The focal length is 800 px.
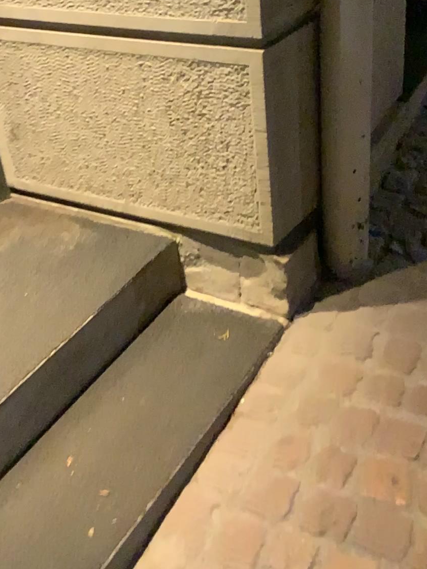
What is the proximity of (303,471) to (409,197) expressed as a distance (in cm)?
93

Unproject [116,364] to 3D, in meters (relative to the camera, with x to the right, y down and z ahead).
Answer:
(-0.22, 0.18, 1.81)

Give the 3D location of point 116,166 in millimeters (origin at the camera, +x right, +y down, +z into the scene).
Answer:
(-234, -284, 1915)

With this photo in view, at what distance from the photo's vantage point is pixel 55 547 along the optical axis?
1.42m

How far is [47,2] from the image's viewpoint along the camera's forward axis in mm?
1750

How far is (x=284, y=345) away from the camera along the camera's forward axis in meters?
1.85

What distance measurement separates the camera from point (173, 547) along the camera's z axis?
1477 mm

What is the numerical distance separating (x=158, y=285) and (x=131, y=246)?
0.11 metres

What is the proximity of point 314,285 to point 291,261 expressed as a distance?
0.10 meters

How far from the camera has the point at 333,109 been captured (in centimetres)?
173

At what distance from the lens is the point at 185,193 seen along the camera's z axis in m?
1.85

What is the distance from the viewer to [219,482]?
5.17ft

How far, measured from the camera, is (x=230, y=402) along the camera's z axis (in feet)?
5.65

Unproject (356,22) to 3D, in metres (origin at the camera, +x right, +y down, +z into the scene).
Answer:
(0.29, -0.54, 1.61)

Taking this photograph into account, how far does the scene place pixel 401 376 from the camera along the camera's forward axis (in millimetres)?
1734
